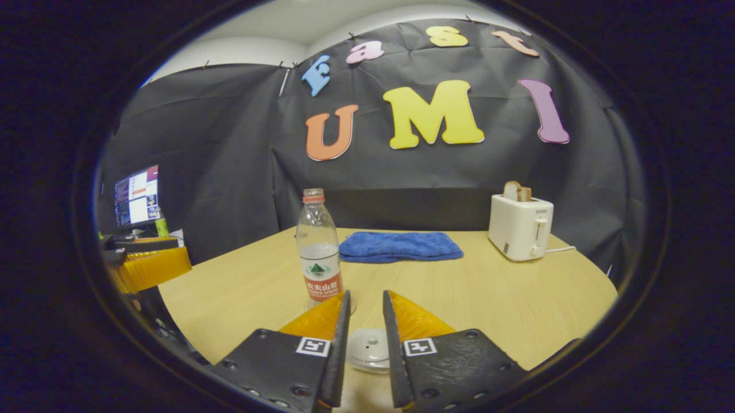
Which would the camera see as farther away: the point at column 350, row 241 or the table at pixel column 494, row 297?
=> the point at column 350, row 241
What's the distance to the point at column 475, row 271 from the camera position? I need it in centimeters.
=> 36.9 cm
camera to the point at column 238, row 267 longer than camera to the point at column 418, row 277?
=> yes
How far away from the viewer does the point at column 443, row 109 sit? I need it in centimeters.
=> 50.6 cm
